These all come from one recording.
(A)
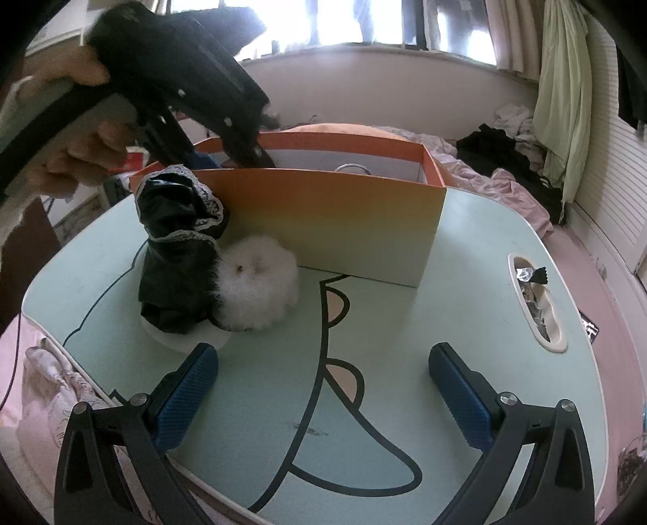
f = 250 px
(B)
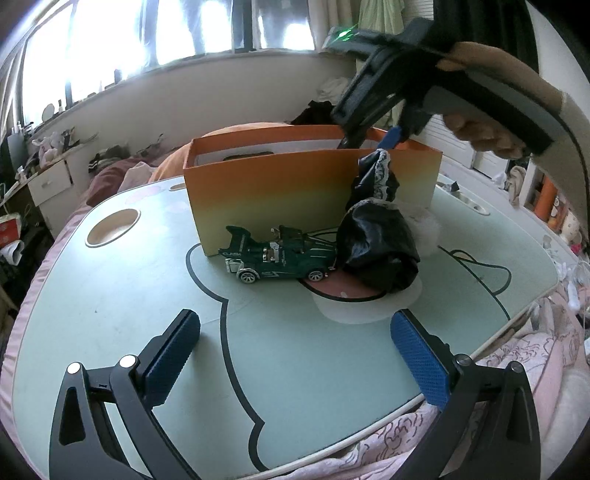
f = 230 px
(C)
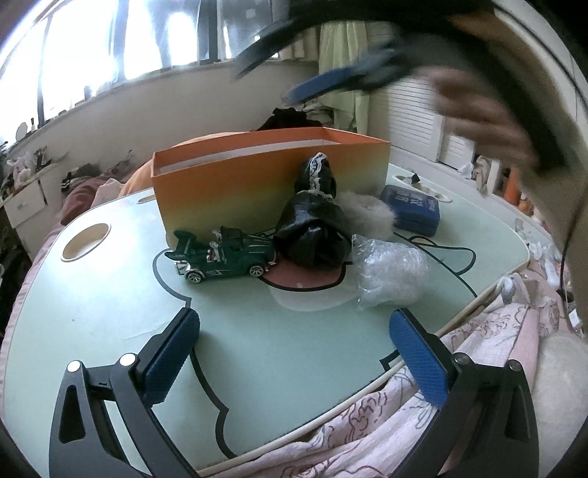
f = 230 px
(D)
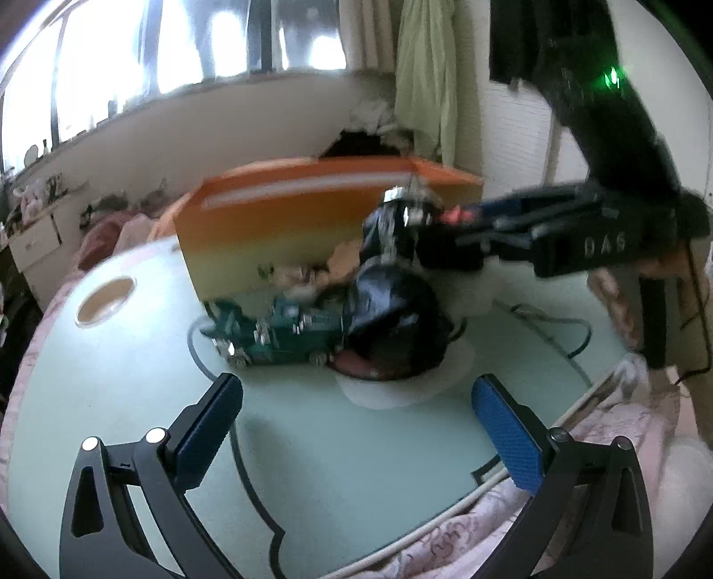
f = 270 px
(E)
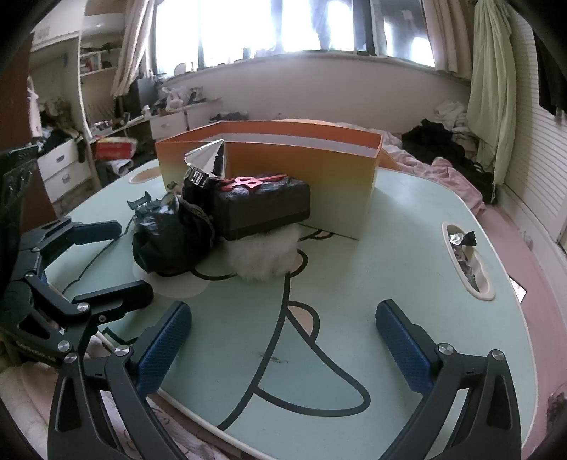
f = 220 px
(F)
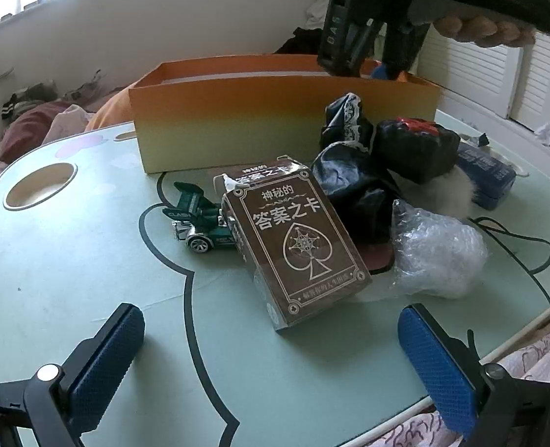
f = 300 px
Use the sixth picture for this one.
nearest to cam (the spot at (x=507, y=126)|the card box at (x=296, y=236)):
the card box at (x=296, y=236)
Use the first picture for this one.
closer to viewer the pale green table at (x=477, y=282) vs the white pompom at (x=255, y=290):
the white pompom
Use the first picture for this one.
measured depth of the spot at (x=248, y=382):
108 millimeters
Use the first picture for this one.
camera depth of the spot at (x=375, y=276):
158 millimeters
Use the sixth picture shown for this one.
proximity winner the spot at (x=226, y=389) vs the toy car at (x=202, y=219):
the spot at (x=226, y=389)
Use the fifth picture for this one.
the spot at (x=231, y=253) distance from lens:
126 millimeters
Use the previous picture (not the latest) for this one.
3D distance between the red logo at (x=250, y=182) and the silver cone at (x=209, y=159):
30 millimeters
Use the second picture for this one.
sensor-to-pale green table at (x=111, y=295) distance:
124 millimeters
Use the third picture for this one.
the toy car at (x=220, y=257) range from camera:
136 millimeters
